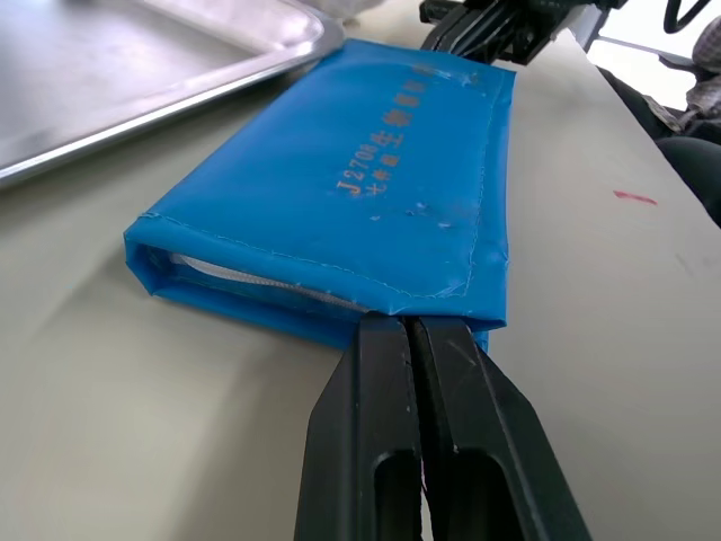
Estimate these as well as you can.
<question>Give me the depth of the surface at (382, 56).
A) 5 cm B) 12 cm C) 19 cm D) 8 cm</question>
<answer>C</answer>
<question>what's the real distance the surface at (103, 60) to the surface at (382, 56)
A) 8 cm B) 13 cm</question>
<answer>B</answer>
<question>Give me the depth of the surface at (285, 197).
A) 37 cm B) 11 cm C) 20 cm</question>
<answer>B</answer>
<question>Depth estimate for the surface at (103, 60), please.
A) 21 cm B) 32 cm C) 49 cm D) 77 cm</question>
<answer>A</answer>
<question>does the camera sit more than 10 cm from the surface at (619, 116)
A) No B) Yes</question>
<answer>B</answer>
<question>Estimate the distance from the camera to the surface at (276, 388).
A) 5 cm B) 10 cm</question>
<answer>B</answer>
<question>What's the camera's distance to the surface at (30, 295)?
A) 24 cm B) 11 cm</question>
<answer>B</answer>
<question>How far does the camera sit from the surface at (347, 46)?
A) 21 cm B) 11 cm</question>
<answer>A</answer>
